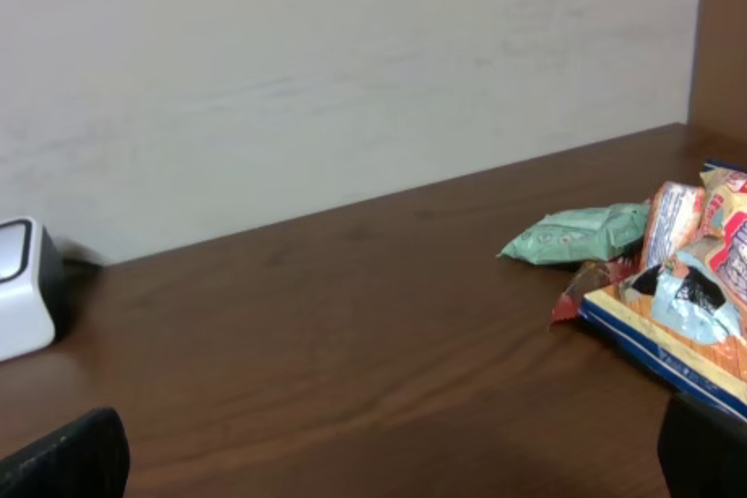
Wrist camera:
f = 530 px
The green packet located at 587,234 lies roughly thirty-five centimetres from the fingertips.
